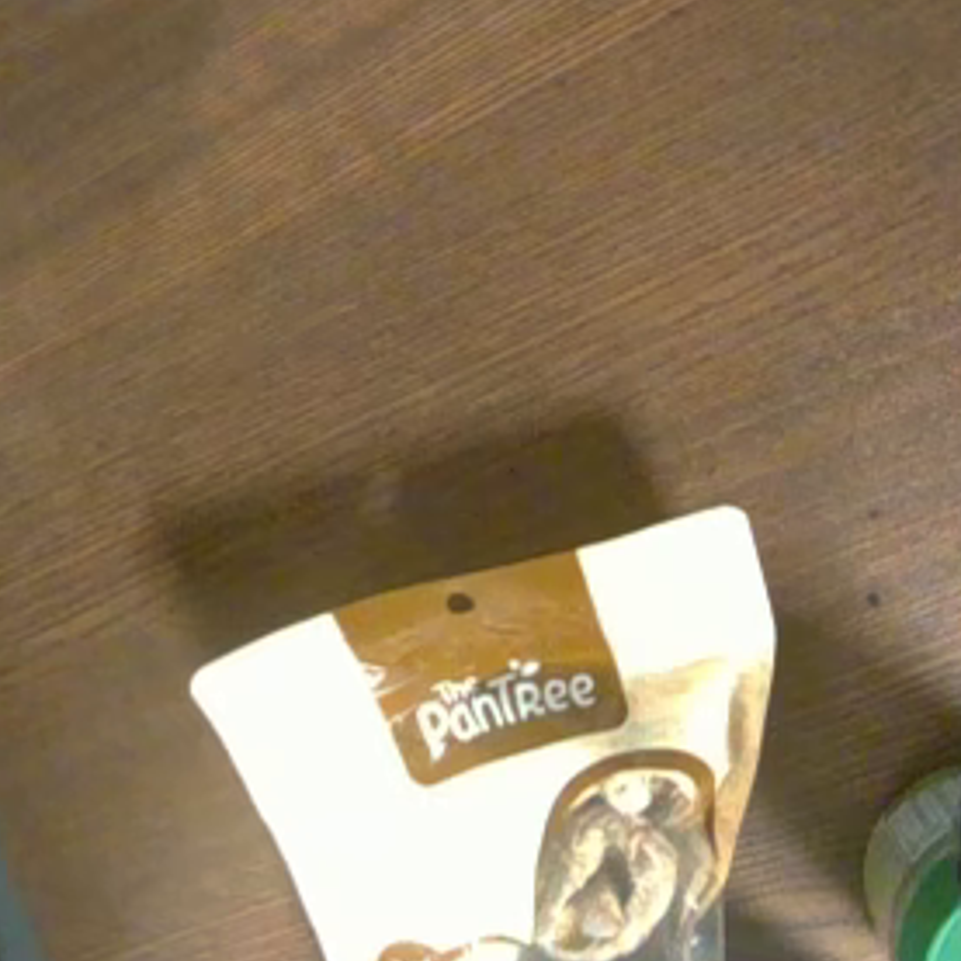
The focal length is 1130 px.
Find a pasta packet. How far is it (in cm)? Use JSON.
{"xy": [490, 733], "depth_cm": 32.5}
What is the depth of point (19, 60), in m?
0.418
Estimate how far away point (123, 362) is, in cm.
39.8
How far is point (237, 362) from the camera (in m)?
0.386
